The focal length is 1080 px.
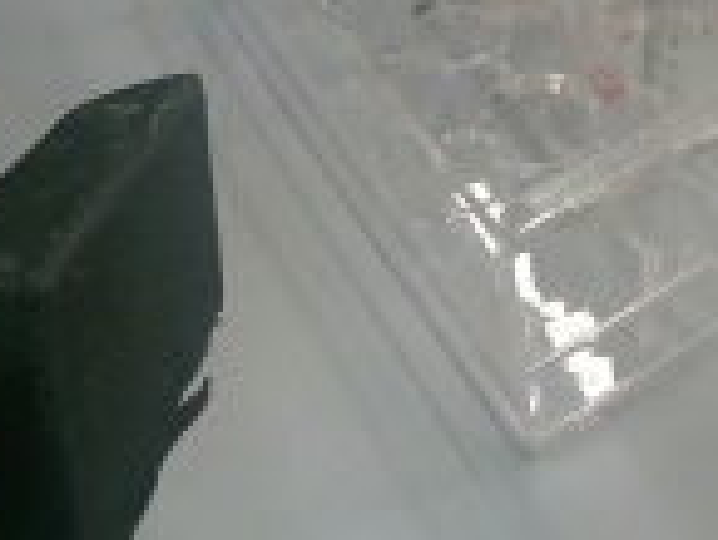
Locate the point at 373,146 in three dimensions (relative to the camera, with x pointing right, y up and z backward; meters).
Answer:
(0.004, 0.028, -0.245)

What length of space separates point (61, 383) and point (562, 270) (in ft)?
0.41

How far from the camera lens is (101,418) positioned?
0.266 ft

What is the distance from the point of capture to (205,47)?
0.895ft

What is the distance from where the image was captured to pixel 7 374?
74 mm

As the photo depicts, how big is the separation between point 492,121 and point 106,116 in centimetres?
7.6

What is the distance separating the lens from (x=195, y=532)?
0.20 meters

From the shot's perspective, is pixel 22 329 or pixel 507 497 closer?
pixel 22 329

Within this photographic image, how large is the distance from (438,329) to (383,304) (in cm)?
1.3

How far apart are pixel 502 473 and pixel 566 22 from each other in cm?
8.4

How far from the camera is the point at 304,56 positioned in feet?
0.87

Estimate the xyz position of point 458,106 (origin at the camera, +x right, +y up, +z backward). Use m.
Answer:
(0.015, 0.025, -0.161)

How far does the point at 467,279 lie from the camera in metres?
0.22

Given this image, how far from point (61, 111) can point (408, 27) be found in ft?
0.41

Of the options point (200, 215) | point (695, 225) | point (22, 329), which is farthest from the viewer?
point (695, 225)

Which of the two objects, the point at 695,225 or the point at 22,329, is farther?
the point at 695,225

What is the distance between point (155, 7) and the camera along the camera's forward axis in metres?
0.28

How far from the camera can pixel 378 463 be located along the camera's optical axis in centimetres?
20.6

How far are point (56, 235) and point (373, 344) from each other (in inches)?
5.73

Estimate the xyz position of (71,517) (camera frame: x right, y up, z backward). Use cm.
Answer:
(-1.9, -1.7, -7.8)

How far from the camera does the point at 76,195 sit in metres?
0.08

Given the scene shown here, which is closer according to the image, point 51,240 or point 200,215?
point 51,240

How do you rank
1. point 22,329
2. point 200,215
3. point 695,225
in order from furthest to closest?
point 695,225, point 200,215, point 22,329
